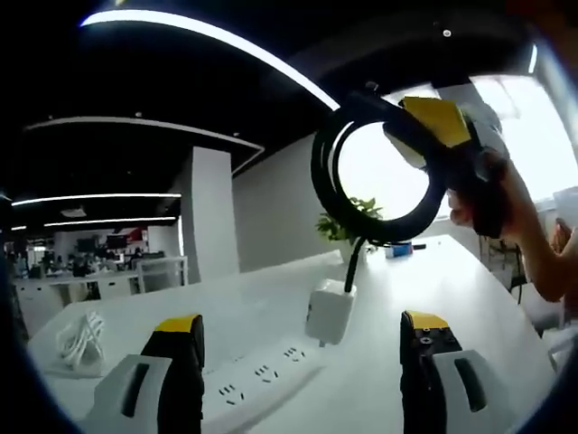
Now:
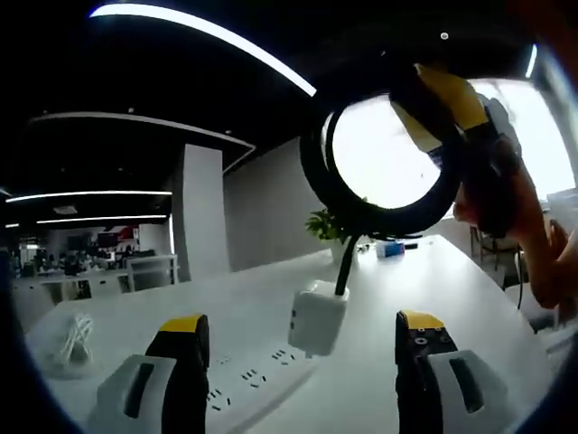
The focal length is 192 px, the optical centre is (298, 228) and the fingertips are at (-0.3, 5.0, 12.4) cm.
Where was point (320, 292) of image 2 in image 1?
[331, 290]
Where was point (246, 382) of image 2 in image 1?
[258, 377]
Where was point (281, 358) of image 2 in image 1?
[292, 355]
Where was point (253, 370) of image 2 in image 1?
[265, 366]
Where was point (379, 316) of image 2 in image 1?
[387, 315]
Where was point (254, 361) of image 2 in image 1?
[266, 357]
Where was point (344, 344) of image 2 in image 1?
[353, 341]
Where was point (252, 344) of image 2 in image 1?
[263, 342]
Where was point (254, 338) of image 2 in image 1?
[265, 337]
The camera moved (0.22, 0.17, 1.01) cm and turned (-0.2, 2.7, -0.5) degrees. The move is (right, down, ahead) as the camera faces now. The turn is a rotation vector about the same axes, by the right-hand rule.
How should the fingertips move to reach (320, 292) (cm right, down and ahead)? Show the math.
Match in image 1: (331, 290)
Lens distortion: small
With the camera's turn undone = (331, 290) rotated by (0.2, -2.7, 0.5) degrees = (321, 289)
Parallax in y = 289 − 292 = -3 px, too small to triangulate
Estimated depth ≈ 10.0 cm
Right of the camera ≈ 1.2 cm
Down from the camera ≈ 3.5 cm
Offset = (right, down, depth) − fingertips = (1.2, 3.5, 10.0) − (-0.3, 5.0, 12.4) = (1.5, -1.5, -2.4) cm
Would closing now pinch that exact spot? maybe
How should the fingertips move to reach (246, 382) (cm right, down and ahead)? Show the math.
Match in image 1: (258, 377)
Lens distortion: too large to triangulate
Estimated depth ≈ 13.3 cm
Right of the camera ≈ -4.9 cm
Down from the camera ≈ 14.5 cm
Offset = (right, down, depth) − fingertips = (-4.9, 14.5, 13.3) − (-0.3, 5.0, 12.4) = (-4.6, 9.5, 0.9) cm
Would closing now pinch that exact spot? no
